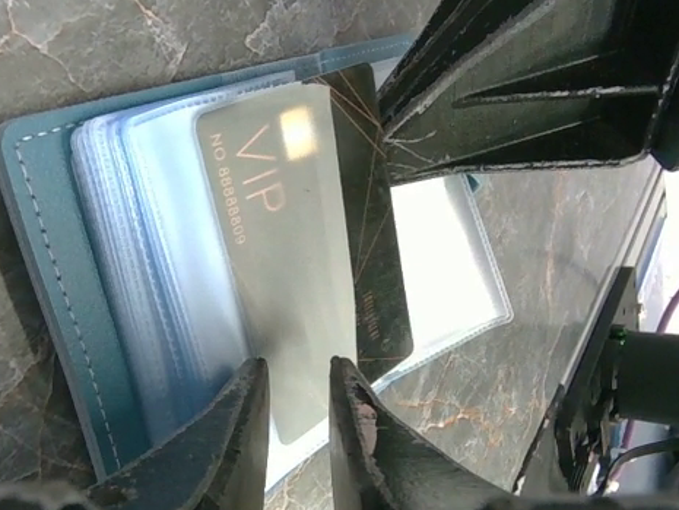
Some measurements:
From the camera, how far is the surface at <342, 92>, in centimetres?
roughly 15.7cm
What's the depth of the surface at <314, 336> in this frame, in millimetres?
roughly 156mm
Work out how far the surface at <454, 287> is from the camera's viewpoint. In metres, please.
roughly 0.235m
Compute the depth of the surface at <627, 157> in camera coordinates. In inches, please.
roughly 6.9in
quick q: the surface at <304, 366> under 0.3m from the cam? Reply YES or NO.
YES
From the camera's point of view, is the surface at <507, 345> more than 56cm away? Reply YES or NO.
NO
